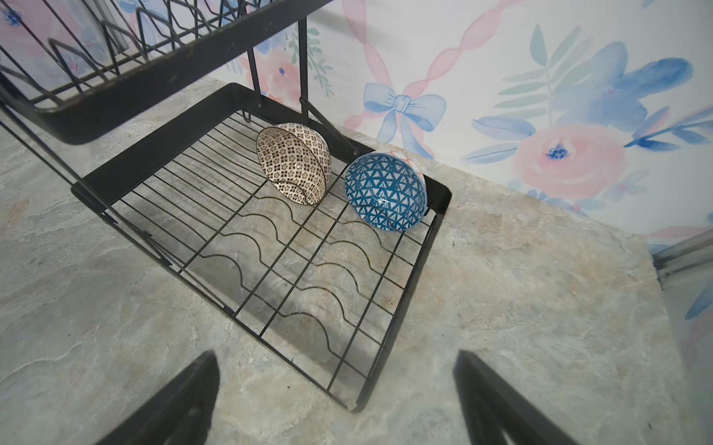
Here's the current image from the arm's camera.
width of the blue geometric bowl near (385,190) (cm):
10.6
distant one of the black-and-white patterned bowl near (293,165), the blue geometric bowl near (385,190):
black-and-white patterned bowl
